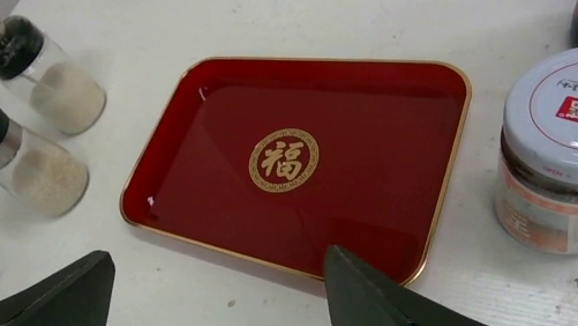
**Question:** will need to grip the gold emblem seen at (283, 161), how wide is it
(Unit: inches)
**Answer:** That'd be about 2.1in.

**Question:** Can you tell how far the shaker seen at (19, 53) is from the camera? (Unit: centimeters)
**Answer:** About 39.3cm.

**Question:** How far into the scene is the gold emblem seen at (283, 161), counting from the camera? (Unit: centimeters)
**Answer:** The camera is 34.3cm from the gold emblem seen at (283, 161).

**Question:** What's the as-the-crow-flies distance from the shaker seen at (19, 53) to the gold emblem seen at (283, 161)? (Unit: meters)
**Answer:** My estimate is 0.250m.

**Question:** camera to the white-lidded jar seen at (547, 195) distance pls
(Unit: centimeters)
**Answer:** Looks like 19.5cm.

